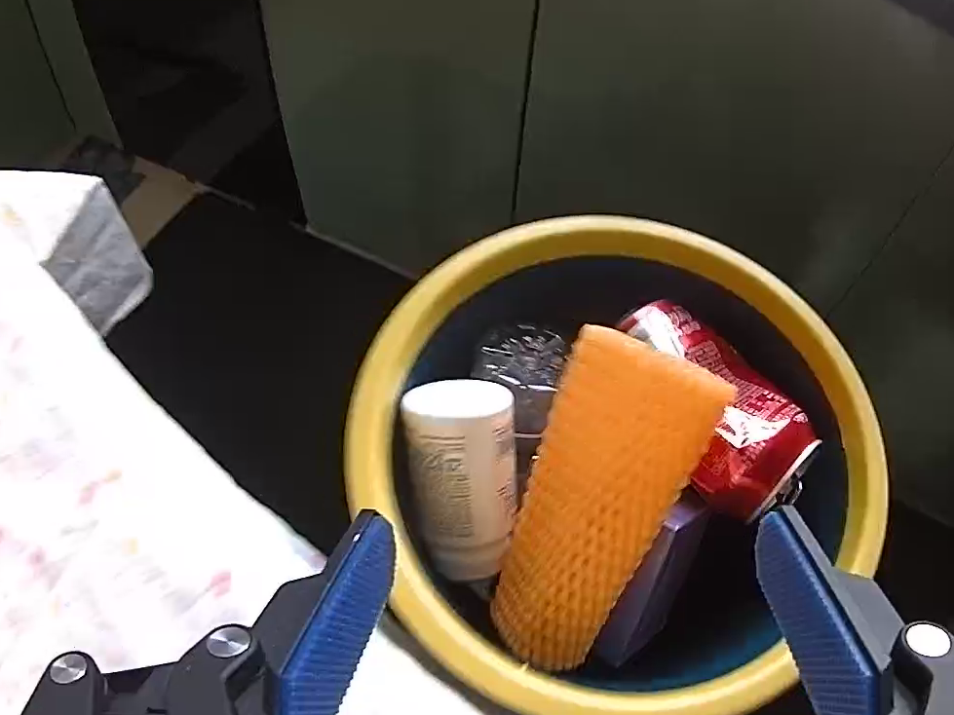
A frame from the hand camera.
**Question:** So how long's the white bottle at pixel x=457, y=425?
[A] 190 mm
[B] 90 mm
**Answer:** [B] 90 mm

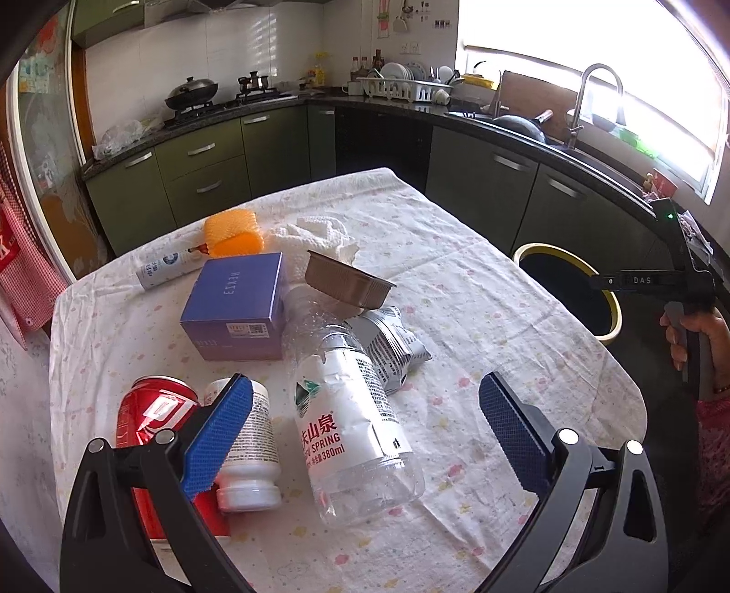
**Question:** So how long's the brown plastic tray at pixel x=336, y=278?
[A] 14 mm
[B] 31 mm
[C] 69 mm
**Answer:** [C] 69 mm

